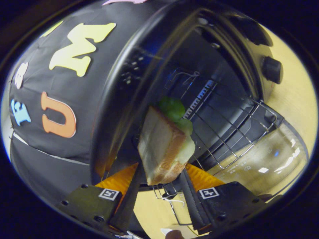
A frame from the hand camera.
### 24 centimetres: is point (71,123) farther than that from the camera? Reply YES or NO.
YES

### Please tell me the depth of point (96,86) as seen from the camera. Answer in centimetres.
41.8 centimetres or so.

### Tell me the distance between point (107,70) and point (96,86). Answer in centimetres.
About 9.8 centimetres.

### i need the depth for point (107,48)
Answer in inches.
13.4 inches.

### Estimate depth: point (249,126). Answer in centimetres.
Estimated at 12.0 centimetres.

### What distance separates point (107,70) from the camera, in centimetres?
The depth is 39.8 centimetres.

